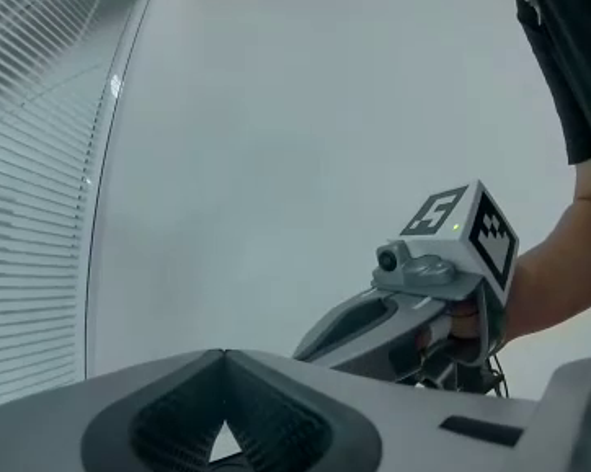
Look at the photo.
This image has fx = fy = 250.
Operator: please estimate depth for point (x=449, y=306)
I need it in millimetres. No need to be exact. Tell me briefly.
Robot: 162 mm or so.
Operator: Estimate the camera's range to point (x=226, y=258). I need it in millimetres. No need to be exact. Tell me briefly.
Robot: It's roughly 576 mm from the lens.
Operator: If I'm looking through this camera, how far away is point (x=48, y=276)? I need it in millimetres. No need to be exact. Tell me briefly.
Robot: Somewhere near 366 mm.
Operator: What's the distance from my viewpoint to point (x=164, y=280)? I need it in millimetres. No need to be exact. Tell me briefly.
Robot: Estimated at 565 mm.
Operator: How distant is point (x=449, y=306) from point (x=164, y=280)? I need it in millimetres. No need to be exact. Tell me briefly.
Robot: Roughly 600 mm.
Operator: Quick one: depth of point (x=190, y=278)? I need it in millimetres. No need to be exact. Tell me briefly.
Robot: Roughly 568 mm from the viewpoint.
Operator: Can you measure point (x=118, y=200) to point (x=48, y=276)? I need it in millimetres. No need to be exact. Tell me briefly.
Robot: roughly 303 mm
